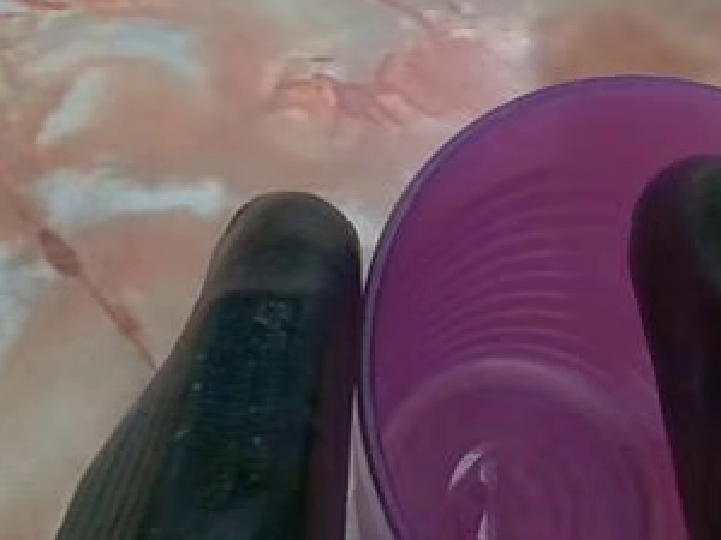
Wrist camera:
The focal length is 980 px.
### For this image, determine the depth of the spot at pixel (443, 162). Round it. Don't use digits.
Twelve centimetres

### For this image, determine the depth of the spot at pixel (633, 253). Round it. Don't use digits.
Ten centimetres

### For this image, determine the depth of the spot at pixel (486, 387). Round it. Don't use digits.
Sixteen centimetres

